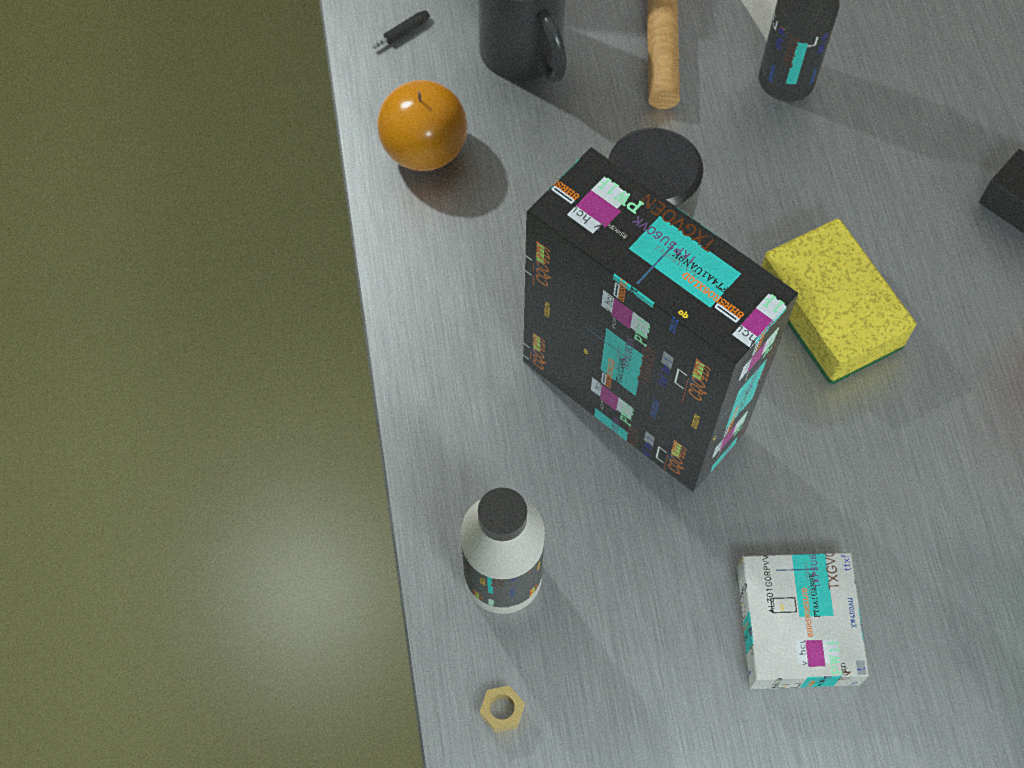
What's the distance to the box at (648, 317) from the camera position?
A: 854 mm
B: 526 mm
A

depth of the nut at (496, 696)
A: 1724 mm
B: 3177 mm
C: 936 mm
D: 5856 mm
C

Of the mug at (523, 38) and the bottle at (502, 551), which has the smaller depth?
A: the bottle
B: the mug
A

How far is the spot at (892, 1) from me, looking through this camera?
A: 2091 mm
B: 1194 mm
B

which one closer to camera, the spot at (109, 584) or the spot at (774, 96)?
A: the spot at (774, 96)
B: the spot at (109, 584)
A

